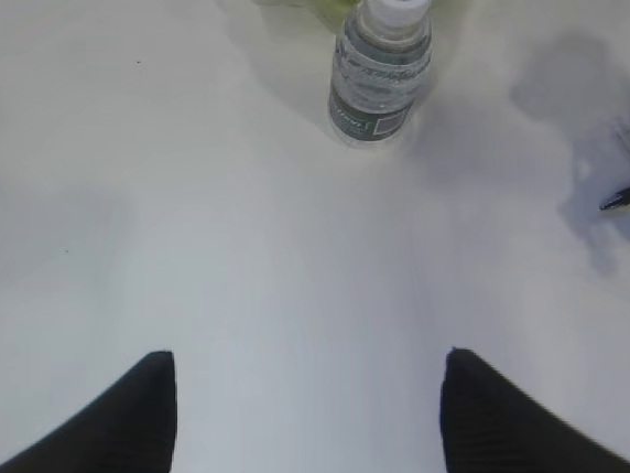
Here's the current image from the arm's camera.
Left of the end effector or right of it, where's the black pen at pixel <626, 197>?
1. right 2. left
1.
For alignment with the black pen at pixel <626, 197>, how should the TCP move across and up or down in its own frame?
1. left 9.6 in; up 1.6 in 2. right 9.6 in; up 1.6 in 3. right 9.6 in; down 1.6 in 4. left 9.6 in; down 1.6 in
3.
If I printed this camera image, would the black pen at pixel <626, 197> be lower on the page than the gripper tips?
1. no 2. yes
1.
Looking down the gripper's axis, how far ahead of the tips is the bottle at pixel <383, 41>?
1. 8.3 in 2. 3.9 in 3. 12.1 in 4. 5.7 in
1.
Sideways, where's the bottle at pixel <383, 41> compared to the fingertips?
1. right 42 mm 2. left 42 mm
1.
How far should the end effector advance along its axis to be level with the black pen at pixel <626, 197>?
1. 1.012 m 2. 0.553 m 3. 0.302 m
3.
